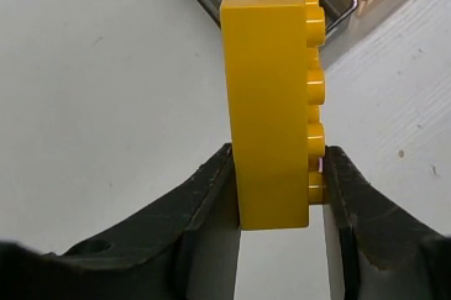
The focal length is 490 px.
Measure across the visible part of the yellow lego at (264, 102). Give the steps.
True span ~ 2.3 cm
Edges: (229, 104), (323, 99)
Span in the image = sqrt((323 - 229)**2 + (104 - 99)**2) = 94 px
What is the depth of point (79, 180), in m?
0.373
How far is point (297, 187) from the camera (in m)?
0.126
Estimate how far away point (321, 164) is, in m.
0.131
